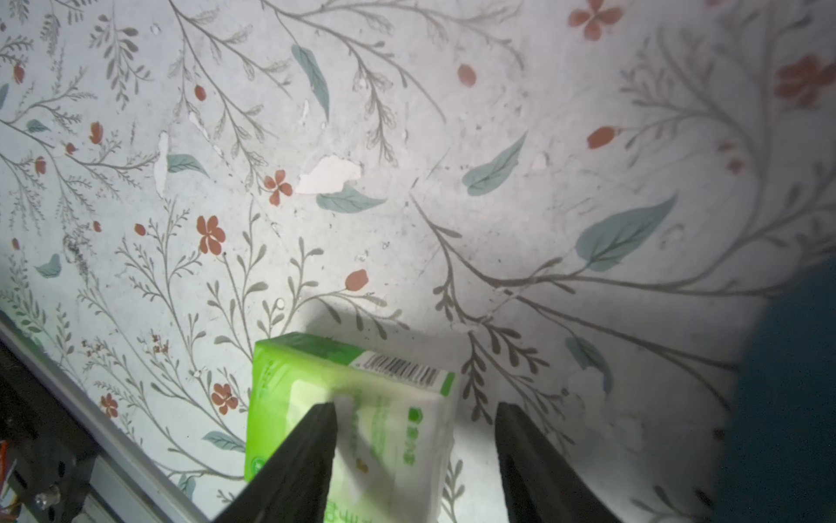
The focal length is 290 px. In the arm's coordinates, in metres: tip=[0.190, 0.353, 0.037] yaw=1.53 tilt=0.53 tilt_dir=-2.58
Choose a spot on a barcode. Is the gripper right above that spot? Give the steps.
Barcode: at (390, 365)
Where the gripper would land: (416, 423)
Offset right in the image ≈ -0.013 m
Offset up in the image ≈ 0.012 m
Image right, in the arm's axes = (cos(yaw), sin(yaw)) = (cos(1.53), sin(1.53)) = (0.041, 0.999)
Image up, in the arm's axes = (-sin(yaw), cos(yaw)) = (-0.999, 0.041)
Move = offset right × image right + offset up × image up = -0.013 × (0.041, 0.999) + 0.012 × (-0.999, 0.041) = (-0.013, -0.012) m
New position = tip + move = (0.190, 0.353) + (-0.013, -0.012) = (0.177, 0.341) m
Length of the move = √((-0.013)² + (-0.012)²) = 0.018 m
Lined up (within 0.02 m)? 0.018 < 0.02, so yes
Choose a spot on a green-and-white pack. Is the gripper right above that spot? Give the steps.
Green-and-white pack: at (393, 398)
Where the gripper would land: (416, 423)
Offset right in the image ≈ -0.004 m
Offset up in the image ≈ 0.010 m
Image right, in the arm's axes = (cos(yaw), sin(yaw)) = (cos(1.53), sin(1.53)) = (0.041, 0.999)
Image up, in the arm's axes = (-sin(yaw), cos(yaw)) = (-0.999, 0.041)
Move = offset right × image right + offset up × image up = -0.004 × (0.041, 0.999) + 0.010 × (-0.999, 0.041) = (-0.010, -0.004) m
New position = tip + move = (0.190, 0.353) + (-0.010, -0.004) = (0.180, 0.349) m
Length of the move = √((-0.010)² + (-0.004)²) = 0.011 m
Lined up (within 0.02 m)? 0.011 < 0.02, so yes
